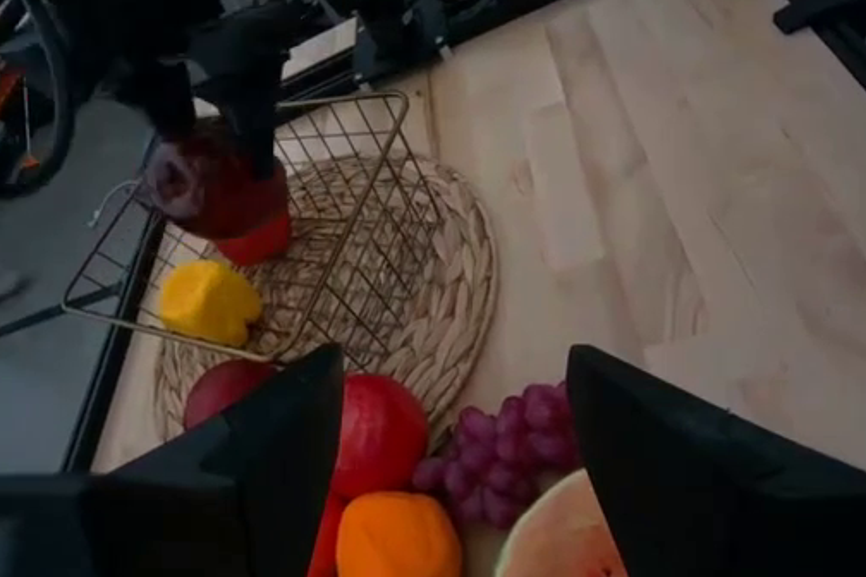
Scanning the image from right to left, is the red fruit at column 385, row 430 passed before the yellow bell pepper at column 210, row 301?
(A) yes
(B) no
A
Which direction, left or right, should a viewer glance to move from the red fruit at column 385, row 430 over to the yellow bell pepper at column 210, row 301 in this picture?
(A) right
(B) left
B
